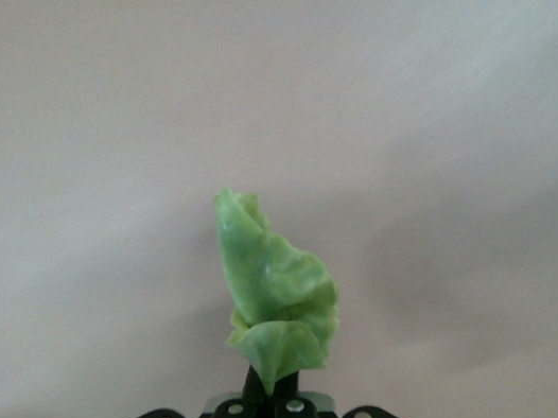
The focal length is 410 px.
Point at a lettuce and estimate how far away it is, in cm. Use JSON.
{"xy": [282, 289], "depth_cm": 13.9}
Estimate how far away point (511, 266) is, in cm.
24.4
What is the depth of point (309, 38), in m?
0.235
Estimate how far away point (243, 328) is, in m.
0.143
